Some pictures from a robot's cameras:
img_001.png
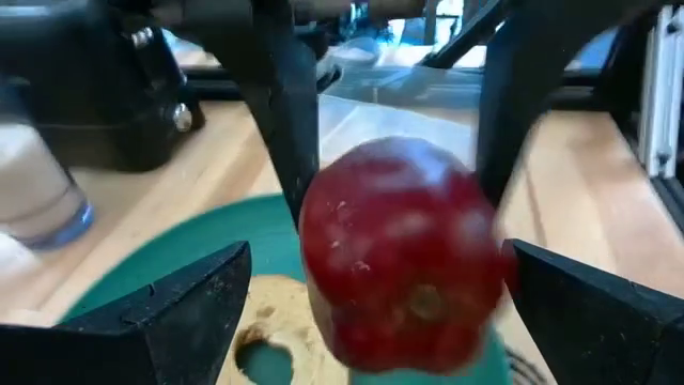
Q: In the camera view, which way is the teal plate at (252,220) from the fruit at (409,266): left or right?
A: left
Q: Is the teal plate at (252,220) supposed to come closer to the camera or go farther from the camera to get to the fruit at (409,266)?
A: closer
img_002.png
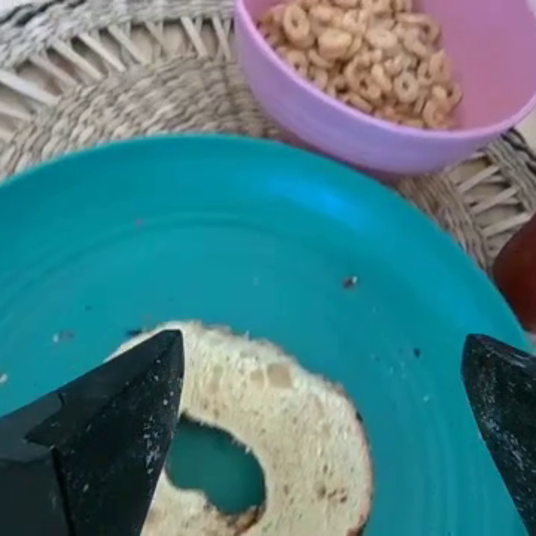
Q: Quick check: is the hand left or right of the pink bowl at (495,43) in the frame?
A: left
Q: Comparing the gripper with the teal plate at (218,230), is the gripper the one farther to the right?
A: Yes.
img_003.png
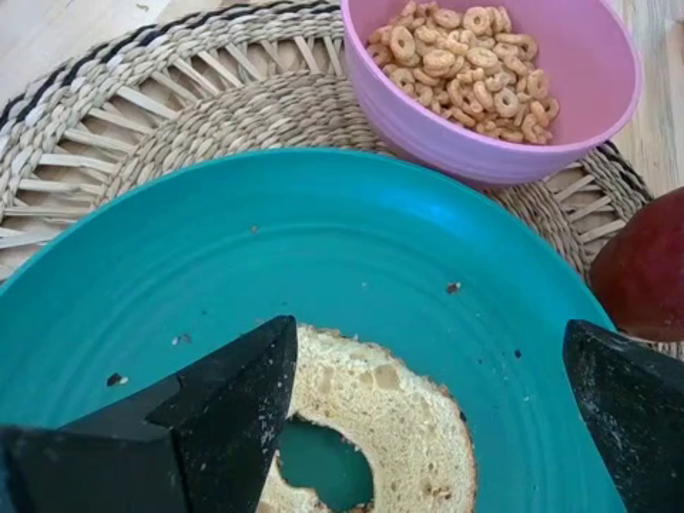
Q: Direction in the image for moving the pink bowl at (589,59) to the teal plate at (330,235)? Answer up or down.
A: down
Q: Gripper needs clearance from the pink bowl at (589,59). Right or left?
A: left
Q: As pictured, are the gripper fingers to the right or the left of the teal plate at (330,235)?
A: right
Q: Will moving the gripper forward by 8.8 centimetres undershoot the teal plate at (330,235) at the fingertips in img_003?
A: Yes.
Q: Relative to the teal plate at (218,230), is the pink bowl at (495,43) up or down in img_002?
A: up
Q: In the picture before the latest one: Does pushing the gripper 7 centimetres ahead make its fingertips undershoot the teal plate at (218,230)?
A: Yes.
